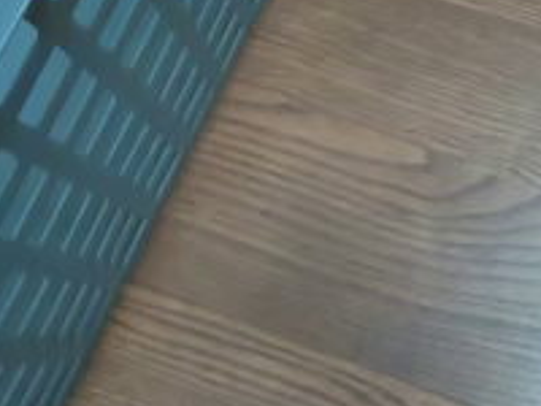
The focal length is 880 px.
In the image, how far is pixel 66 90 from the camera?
315mm

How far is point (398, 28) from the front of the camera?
1.642 feet

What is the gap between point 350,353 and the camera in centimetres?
47.3

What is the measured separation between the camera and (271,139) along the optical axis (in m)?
0.504

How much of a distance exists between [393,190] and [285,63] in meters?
0.096

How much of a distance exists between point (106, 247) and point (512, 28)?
0.808 feet

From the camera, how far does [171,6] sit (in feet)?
1.210

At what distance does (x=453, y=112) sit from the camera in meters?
0.485

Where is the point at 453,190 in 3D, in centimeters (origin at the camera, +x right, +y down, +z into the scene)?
(10.0, -0.7, 47.6)

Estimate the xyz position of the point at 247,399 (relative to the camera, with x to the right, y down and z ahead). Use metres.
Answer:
(-0.010, 0.103, 0.480)

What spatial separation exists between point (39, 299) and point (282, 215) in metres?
0.157

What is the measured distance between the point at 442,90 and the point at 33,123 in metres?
0.252

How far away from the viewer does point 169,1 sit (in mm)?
363

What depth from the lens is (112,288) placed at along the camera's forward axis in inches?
18.24

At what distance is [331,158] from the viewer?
0.495 m

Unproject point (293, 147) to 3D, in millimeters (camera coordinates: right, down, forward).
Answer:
(14, -31, 500)

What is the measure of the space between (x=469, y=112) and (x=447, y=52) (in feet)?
0.122

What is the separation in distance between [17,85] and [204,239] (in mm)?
227
